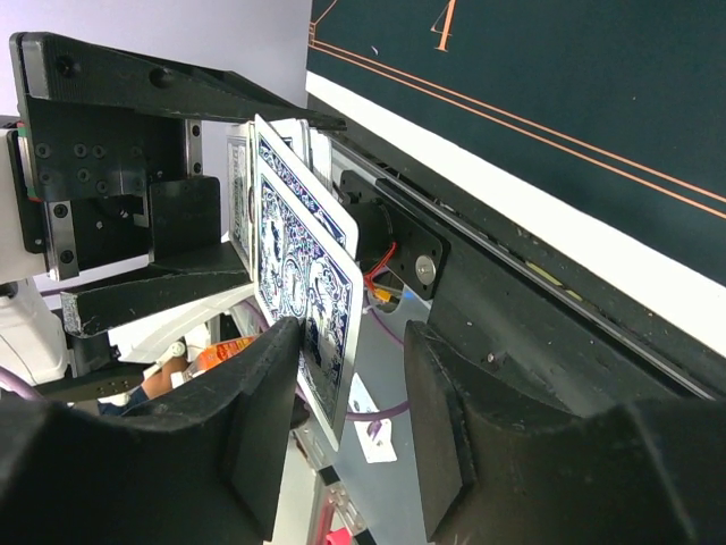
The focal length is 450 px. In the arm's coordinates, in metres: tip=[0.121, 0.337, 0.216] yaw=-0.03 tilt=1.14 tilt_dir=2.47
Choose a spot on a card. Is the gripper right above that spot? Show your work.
Card: at (309, 278)
Where the gripper would land: (680, 252)
Error right in the picture ≈ 0.001 m
Error up in the picture ≈ 0.020 m (measured in the arm's xy plane; from this camera angle, the point appears below the landing spot)
Picture right, in the arm's axes = (cos(yaw), sin(yaw)) = (cos(-0.03), sin(-0.03)) = (1.000, -0.030)
Picture up, in the arm's axes = (-sin(yaw), cos(yaw)) = (0.030, 1.000)
Move = error right × picture right + error up × picture up = 0.001 × (1.000, -0.030) + 0.020 × (0.030, 1.000) = (0.002, 0.020) m
Target = tip + move = (0.121, 0.337) + (0.002, 0.020) = (0.123, 0.357) m
Length of the move = √(0.002² + 0.020²) = 0.02010 m
Lined up (within 0.02 m)? 0.02010 ≥ 0.02, so no
